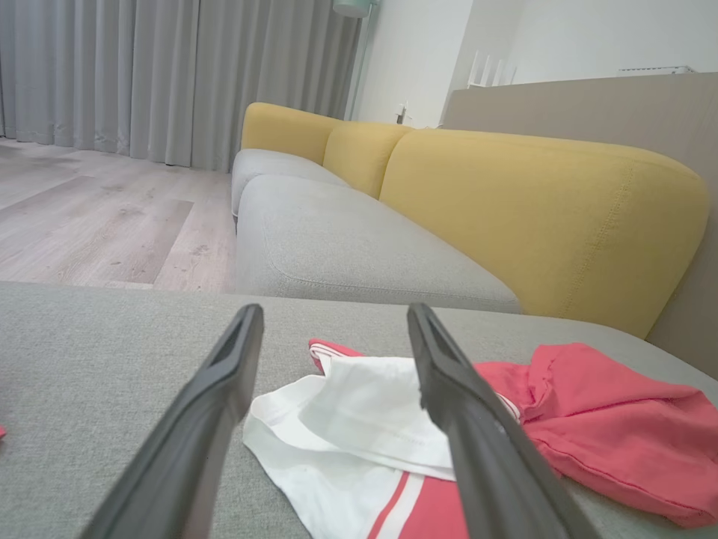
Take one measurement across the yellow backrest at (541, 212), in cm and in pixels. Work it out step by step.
Real size ≈ 39.1 cm
Opposite edges: (522, 305), (557, 139)
Size in the image = √((557 - 522)² + (305 - 139)²) = 170 px
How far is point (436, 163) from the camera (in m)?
1.24
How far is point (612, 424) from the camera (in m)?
0.26
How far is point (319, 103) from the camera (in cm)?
339.1
